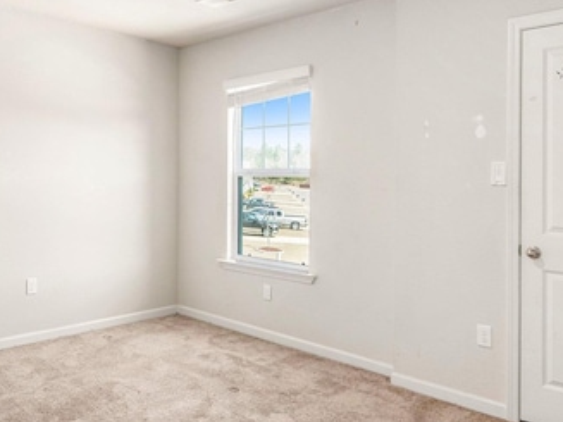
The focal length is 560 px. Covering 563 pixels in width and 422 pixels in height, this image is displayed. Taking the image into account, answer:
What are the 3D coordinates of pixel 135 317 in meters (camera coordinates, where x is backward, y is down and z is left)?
(-4.91, 0.96, 1.33)

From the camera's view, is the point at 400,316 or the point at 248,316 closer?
the point at 400,316

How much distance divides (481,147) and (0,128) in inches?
129

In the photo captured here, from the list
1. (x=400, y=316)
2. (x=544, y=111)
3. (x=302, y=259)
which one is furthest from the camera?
(x=302, y=259)

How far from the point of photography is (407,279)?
11.7ft

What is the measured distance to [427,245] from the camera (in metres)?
3.49

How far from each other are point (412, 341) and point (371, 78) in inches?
69.3

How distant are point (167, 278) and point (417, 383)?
260 centimetres

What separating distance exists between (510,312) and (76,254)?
127 inches

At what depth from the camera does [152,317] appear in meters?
5.05

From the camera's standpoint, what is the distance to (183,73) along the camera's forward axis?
5.21 meters

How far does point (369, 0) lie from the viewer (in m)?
3.87

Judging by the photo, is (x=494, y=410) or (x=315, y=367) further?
(x=315, y=367)

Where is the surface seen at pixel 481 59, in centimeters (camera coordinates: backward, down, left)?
(-326, -85, -111)

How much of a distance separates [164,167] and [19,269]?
1642 millimetres

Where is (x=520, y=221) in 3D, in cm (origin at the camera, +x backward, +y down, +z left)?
(-315, 6, -128)

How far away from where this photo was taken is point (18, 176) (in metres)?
4.06

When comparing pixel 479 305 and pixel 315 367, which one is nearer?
pixel 479 305

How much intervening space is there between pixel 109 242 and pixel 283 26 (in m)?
2.30

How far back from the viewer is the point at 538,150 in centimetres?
308

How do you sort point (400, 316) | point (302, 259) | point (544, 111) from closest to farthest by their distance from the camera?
point (544, 111), point (400, 316), point (302, 259)

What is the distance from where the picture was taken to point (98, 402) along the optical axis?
3.12m

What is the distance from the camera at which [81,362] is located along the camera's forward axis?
3.79m
